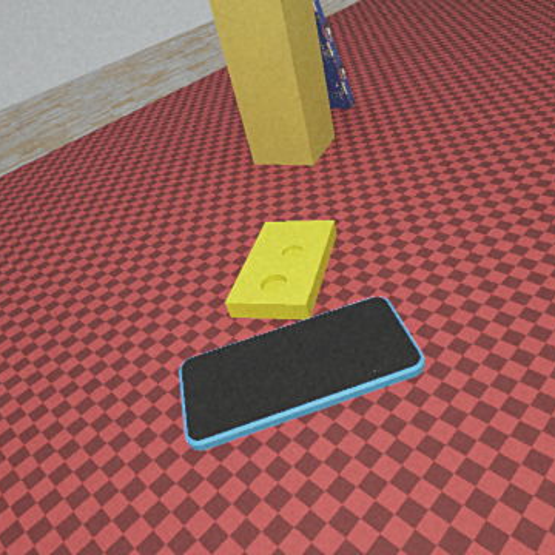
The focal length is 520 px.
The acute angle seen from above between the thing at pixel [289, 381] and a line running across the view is 13 deg.
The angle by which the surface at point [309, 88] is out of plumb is 0 deg.
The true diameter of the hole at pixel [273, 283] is 2 centimetres.
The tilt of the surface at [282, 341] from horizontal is 0 deg.
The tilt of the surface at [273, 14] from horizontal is 90 deg.
